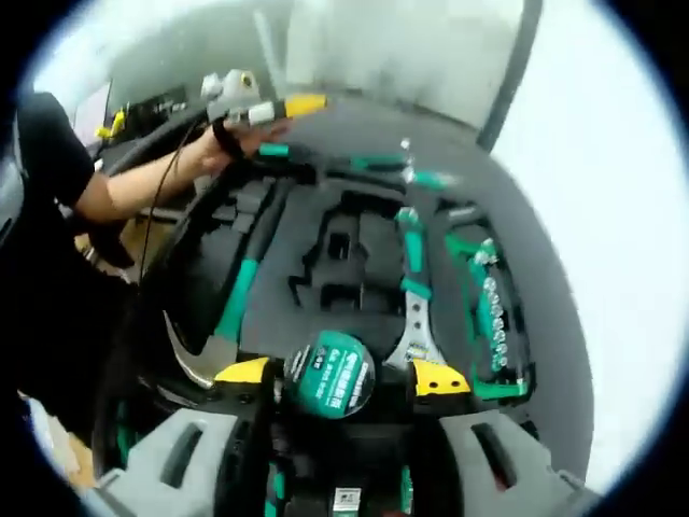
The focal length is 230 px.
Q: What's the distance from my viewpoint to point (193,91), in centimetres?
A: Around 55.5 cm
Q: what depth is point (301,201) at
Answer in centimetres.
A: Around 22.8 cm
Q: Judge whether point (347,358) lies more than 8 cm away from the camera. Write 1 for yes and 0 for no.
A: 1
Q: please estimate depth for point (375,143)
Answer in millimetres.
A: Around 424 mm
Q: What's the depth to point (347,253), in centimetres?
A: Around 20.1 cm
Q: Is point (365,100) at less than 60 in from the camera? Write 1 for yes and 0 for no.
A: 1
